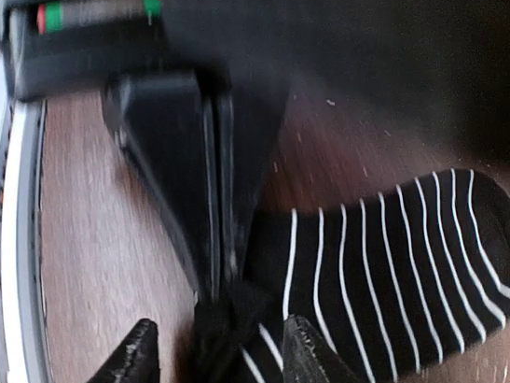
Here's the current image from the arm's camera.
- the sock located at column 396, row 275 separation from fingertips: 0.076 metres
